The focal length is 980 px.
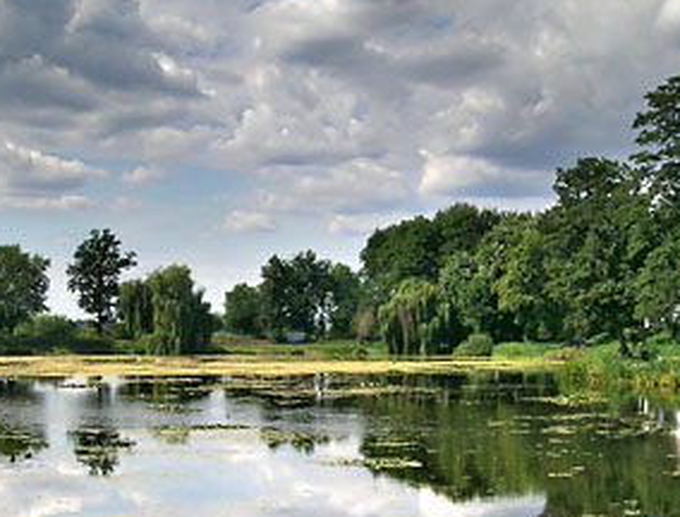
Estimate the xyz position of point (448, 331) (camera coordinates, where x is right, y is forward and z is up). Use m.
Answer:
(7.39, 68.37, -5.12)

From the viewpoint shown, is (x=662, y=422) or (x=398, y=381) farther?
(x=398, y=381)

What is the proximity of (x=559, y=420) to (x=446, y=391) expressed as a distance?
1055 cm

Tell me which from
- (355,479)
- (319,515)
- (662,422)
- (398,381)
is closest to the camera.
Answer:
(319,515)

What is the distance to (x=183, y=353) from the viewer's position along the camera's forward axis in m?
69.0

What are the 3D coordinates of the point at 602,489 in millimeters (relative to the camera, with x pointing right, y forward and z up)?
(3590, 13664, -3198)

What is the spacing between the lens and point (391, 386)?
37134mm

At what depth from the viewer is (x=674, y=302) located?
111 ft

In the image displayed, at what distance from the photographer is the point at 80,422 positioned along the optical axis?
2274 centimetres

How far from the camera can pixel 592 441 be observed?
19.0 meters

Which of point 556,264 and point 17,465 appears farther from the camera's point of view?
point 556,264

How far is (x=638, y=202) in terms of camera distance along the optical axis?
38758 millimetres

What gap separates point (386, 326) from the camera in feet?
230

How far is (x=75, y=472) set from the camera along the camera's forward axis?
14.6m

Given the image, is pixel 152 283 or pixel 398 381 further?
pixel 152 283

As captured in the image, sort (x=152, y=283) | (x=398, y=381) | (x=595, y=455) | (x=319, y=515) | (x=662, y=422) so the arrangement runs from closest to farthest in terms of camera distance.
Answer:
(x=319, y=515) → (x=595, y=455) → (x=662, y=422) → (x=398, y=381) → (x=152, y=283)

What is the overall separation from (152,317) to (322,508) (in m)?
57.3

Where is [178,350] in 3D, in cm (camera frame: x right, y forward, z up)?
(-1141, 6843, -652)

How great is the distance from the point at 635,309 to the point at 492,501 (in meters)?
24.5

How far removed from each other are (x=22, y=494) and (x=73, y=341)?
214ft

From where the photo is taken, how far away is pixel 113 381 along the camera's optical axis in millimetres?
39966

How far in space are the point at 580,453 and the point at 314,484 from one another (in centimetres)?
569

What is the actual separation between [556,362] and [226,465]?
38878 mm
